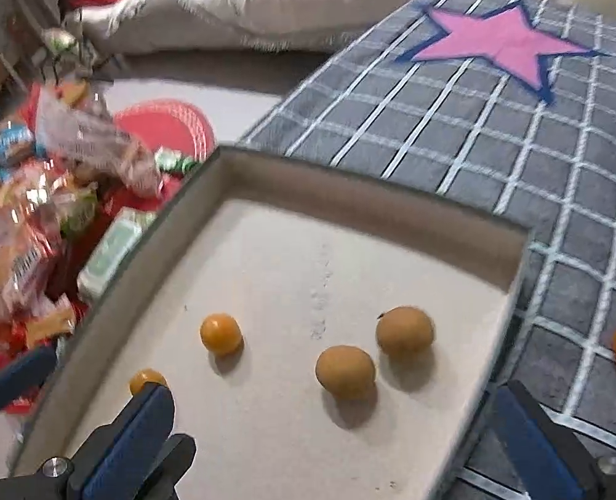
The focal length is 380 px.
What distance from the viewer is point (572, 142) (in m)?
0.217

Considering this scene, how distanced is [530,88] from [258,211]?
0.244 m

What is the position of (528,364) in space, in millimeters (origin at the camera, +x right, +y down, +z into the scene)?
(106, 54, 154)

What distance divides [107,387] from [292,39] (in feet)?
3.935

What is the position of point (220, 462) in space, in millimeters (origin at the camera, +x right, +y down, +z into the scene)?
(-46, 106, 166)

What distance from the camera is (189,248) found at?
25.0 cm

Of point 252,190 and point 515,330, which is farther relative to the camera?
point 252,190

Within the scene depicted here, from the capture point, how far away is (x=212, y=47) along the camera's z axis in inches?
56.90

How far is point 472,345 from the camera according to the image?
0.166m

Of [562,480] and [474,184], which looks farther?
[474,184]

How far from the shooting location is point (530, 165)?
0.217 m

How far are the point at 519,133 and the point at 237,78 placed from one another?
147.9cm

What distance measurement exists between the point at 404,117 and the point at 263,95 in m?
1.212

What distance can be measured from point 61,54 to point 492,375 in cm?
256.4

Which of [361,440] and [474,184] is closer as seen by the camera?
[361,440]

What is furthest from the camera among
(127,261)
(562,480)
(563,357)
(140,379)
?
(127,261)

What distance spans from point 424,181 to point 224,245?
135 mm

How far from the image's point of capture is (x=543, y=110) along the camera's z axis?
241 millimetres

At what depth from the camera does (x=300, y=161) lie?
0.224 m

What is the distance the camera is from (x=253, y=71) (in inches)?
57.67

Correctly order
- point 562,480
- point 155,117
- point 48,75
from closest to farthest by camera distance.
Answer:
point 562,480 → point 155,117 → point 48,75

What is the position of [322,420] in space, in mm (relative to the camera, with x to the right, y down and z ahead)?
(6, 80, 166)

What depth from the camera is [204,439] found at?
0.574ft
